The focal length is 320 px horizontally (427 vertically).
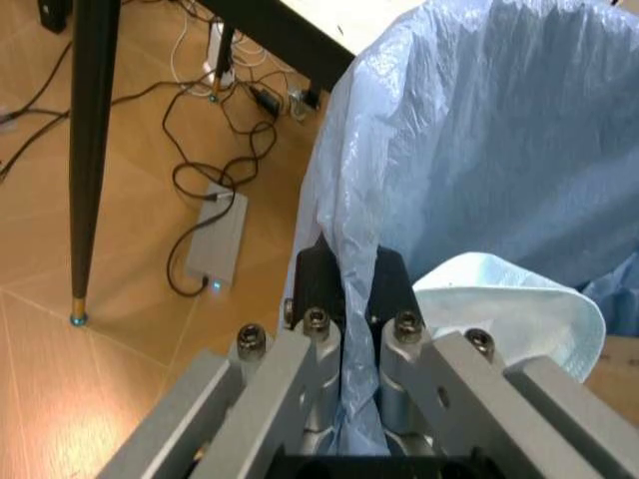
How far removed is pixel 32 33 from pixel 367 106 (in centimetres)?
140.2

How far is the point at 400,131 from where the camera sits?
0.15 meters

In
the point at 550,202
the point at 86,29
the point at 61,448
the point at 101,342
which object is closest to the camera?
the point at 550,202

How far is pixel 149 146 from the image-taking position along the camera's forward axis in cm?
105.1

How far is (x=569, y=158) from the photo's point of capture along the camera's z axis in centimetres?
16.7

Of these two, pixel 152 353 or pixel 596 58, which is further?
pixel 152 353

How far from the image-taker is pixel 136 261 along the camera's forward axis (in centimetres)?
88.9

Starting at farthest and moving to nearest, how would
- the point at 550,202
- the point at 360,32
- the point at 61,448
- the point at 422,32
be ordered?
the point at 61,448
the point at 360,32
the point at 550,202
the point at 422,32

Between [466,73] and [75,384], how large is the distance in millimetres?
897

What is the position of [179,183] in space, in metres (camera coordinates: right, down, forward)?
(-0.447, -0.146, 1.044)

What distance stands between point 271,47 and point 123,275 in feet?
2.51

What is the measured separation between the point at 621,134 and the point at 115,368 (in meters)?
0.92

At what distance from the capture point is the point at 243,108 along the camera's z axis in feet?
4.26

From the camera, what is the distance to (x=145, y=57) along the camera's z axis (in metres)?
1.19

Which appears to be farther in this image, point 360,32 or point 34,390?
point 34,390

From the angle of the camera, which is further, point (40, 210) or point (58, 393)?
point (40, 210)

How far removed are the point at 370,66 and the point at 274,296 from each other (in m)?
0.93

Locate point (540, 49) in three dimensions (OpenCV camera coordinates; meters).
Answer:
(0.101, -0.066, 0.145)

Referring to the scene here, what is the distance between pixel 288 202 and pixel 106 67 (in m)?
0.80

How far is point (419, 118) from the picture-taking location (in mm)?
150

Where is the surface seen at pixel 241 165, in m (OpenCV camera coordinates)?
(-0.278, -0.213, 1.180)

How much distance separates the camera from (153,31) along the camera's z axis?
1263mm

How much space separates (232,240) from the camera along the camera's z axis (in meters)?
0.99
